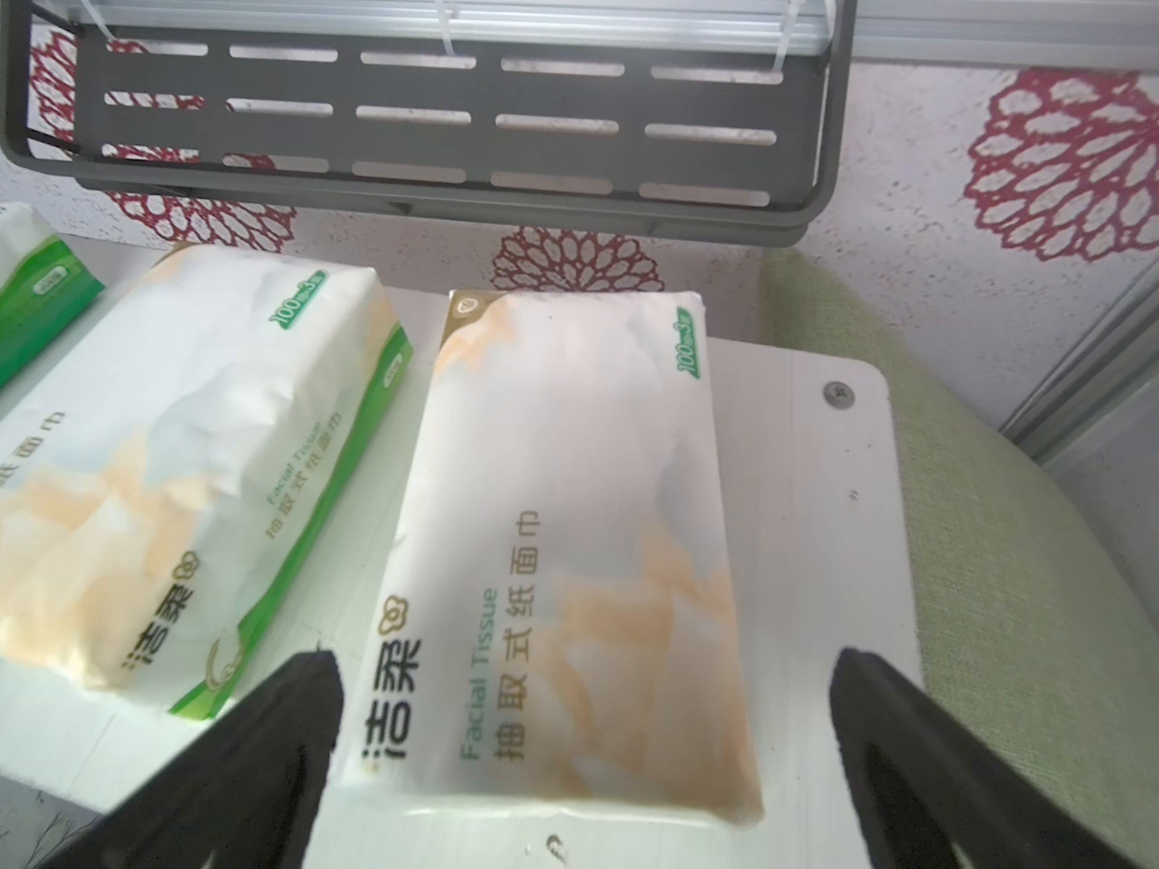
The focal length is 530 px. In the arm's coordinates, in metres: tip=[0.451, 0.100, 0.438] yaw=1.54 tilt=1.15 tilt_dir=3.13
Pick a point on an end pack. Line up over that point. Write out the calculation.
End pack: pixel (570, 535)
Where the gripper would land: (591, 707)
Error right in the picture: about -0.004 m
Error up in the picture: about 0.034 m
Picture right, in the arm's axes = (cos(yaw), sin(yaw)) = (cos(1.54), sin(1.54)) = (0.031, 1.000)
Picture up, in the arm's axes = (-sin(yaw), cos(yaw)) = (-1.000, 0.031)
Move = error right * picture right + error up * picture up = -0.004 * (0.031, 1.000) + 0.034 * (-1.000, 0.031) = (-0.034, -0.003) m
Goal = tip + move = (0.451, 0.100) + (-0.034, -0.003) = (0.417, 0.097) m
Length of the move = sqrt((-0.034)^2 + (-0.003)^2) = 0.034 m
Lined up already (within 0.02 m)? 0.034 >= 0.02, so no
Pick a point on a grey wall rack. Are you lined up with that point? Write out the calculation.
Grey wall rack: pixel (407, 122)
Where the gripper would land: (591, 707)
Error right in the picture: about -0.114 m
Error up in the picture: about 0.304 m
Picture right, in the arm's axes = (cos(yaw), sin(yaw)) = (cos(1.54), sin(1.54)) = (0.031, 1.000)
Picture up, in the arm's axes = (-sin(yaw), cos(yaw)) = (-1.000, 0.031)
Move = error right * picture right + error up * picture up = -0.114 * (0.031, 1.000) + 0.304 * (-1.000, 0.031) = (-0.308, -0.105) m
Goal = tip + move = (0.451, 0.100) + (-0.308, -0.105) = (0.143, -0.005) m
Length of the move = sqrt((-0.308)^2 + (-0.105)^2) = 0.325 m
Lined up (within 0.02 m)? 0.325 >= 0.02, so no
